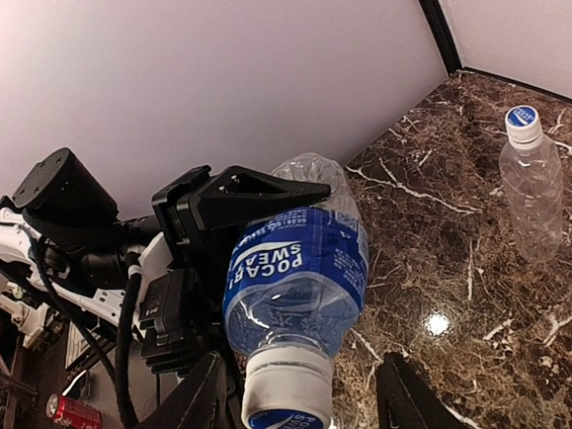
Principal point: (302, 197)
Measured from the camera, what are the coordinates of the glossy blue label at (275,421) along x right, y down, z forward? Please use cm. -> (-0.9, 7.3, 9.4)
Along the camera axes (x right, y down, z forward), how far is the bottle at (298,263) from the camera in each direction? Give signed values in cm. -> (-0.1, 2.7, 13.5)
